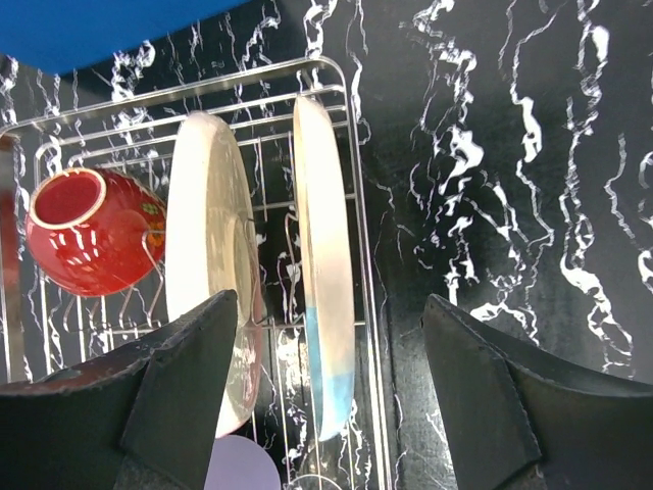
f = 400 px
Query: For horizontal centring in the photo, must the rack seen at [76, 329] travel left or right?
1) left
2) right
Result: 2
Query: Euclidean distance to the gripper's fingertips: which is larger, that of the red bowl seen at [89, 219] or that of the plate seen at [318, 176]? Name the object.
1) the plate
2) the red bowl
Result: 2
Query: depth check: moving the rack seen at [76, 329] to the plate seen at [318, 176], does it go closer to the camera or farther from it?
1) closer
2) farther
Result: 1
Query: Moving the rack seen at [76, 329] toward the plate seen at [318, 176]: up or down, as seen in the picture?
1) down
2) up
Result: 2
